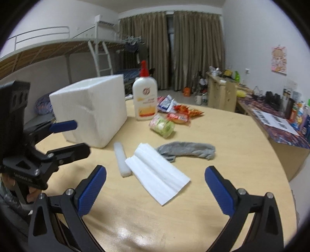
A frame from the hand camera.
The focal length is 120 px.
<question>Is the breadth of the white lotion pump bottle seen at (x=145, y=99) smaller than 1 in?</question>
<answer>no</answer>
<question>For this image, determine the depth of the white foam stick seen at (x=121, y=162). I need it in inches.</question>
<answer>9.4 in</answer>
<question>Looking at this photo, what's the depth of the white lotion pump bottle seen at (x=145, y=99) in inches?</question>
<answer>14.3 in</answer>
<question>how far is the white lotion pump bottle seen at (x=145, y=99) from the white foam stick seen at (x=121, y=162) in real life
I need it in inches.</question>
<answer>8.4 in</answer>
